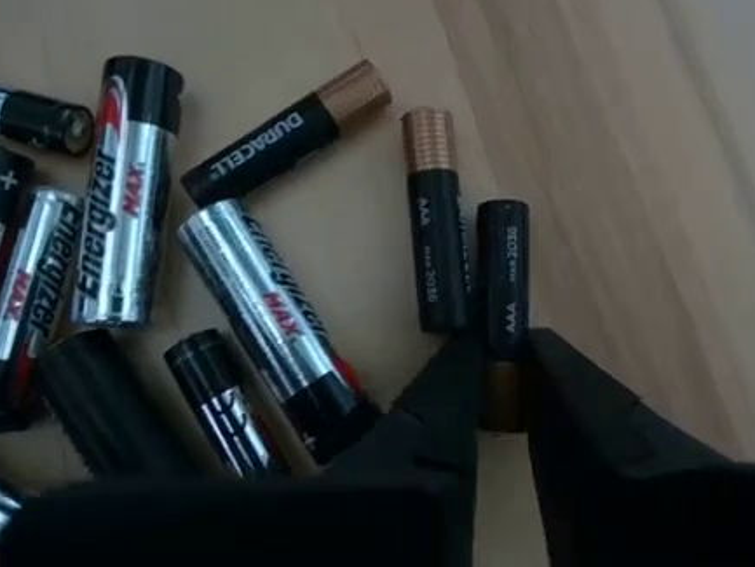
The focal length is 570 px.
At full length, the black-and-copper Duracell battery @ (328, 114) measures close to 4.2cm.
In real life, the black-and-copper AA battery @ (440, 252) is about 4.3cm long.
